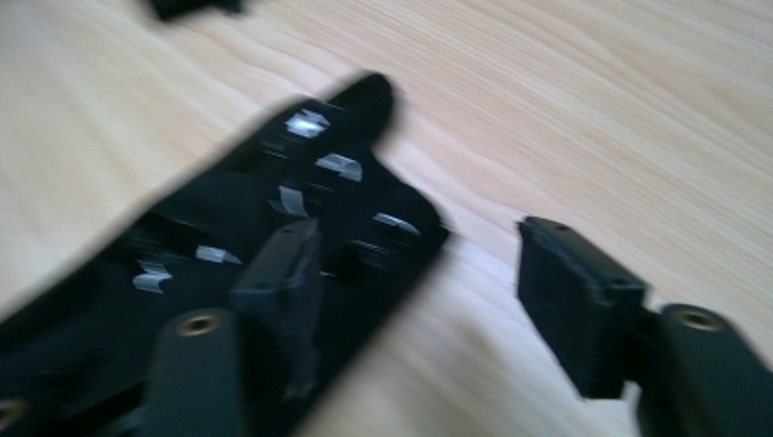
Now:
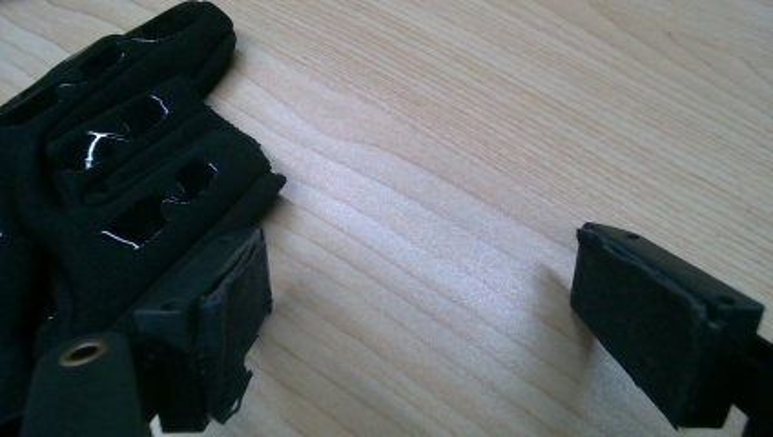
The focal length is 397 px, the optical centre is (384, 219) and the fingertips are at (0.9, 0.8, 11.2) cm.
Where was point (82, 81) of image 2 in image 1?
[296, 140]
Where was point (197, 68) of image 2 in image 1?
[376, 131]
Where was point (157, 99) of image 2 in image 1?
[349, 158]
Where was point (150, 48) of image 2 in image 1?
[342, 114]
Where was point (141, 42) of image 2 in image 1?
[336, 109]
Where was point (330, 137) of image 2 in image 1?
[483, 198]
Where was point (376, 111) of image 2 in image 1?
[521, 179]
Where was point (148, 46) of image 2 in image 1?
[341, 112]
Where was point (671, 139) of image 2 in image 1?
out of view
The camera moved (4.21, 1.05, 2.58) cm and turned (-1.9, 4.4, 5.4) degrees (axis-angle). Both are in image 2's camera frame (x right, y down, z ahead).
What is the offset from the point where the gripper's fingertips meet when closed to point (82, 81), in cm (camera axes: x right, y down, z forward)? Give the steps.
Same point in image 1: (296, 140)
Lens distortion: small
Corrected for the turn = (296, 140) rotated by (1.9, -4.4, -5.4) degrees = (255, 135)
Disparity in x = 255 - 82 = 173 px
Pixels from centre = 255 - 384 = -129 px
Depth = (focal length * move right - pixels from centre * move ahead) / disparity = (397 * 4.21 - (-129) * 2.58) / 173 = (1671.37 - (-332.82)) / 173 = 2004.19 / 173 = 11.6 cm
Right of the camera = (x - centre x) * depth / focal length = (82 - 384) * 11.6 / 397 = -8.8 cm
Down from the camera = (y - centre y) * depth / focal length = (81 - 219) * 11.6 / 397 = -4.0 cm
From the fingertips = (right, down, depth) - fingertips = (-8.8, -4.0, 11.6) - (0.9, 0.8, 11.2) = (-9.7, -4.8, 0.4) cm
Between the fingers? no
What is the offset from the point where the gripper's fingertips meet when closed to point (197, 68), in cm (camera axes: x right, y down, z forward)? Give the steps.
Same point in image 1: (376, 131)
Lens distortion: small
Corrected for the turn = (376, 131) rotated by (1.9, -4.4, -5.4) degrees = (336, 119)
Disparity in x = 336 - 197 = 139 px
Pixels from centre = 336 - 384 = -48 px
Depth = (focal length * move right - pixels from centre * move ahead) / disparity = (397 * 4.21 - (-48) * 2.58) / 139 = (1671.37 - (-123.84)) / 139 = 1795.21 / 139 = 12.9 cm
Right of the camera = (x - centre x) * depth / focal length = (197 - 384) * 12.9 / 397 = -6.1 cm
Down from the camera = (y - centre y) * depth / focal length = (68 - 219) * 12.9 / 397 = -4.9 cm
From the fingertips = (right, down, depth) - fingertips = (-6.1, -4.9, 12.9) - (0.9, 0.8, 11.2) = (-7.0, -5.7, 1.7) cm
Between the fingers? no
